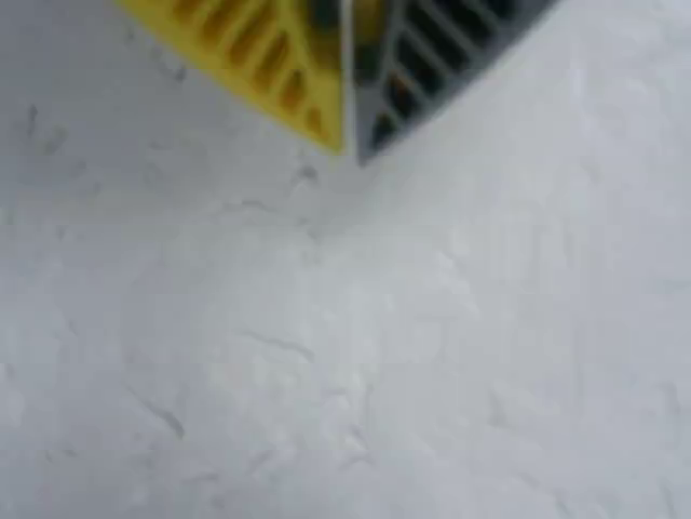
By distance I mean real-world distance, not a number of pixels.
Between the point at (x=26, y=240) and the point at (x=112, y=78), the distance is 6.2 cm.
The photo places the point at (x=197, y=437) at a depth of 14.5 cm.
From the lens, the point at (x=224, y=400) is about 14.8 cm away.
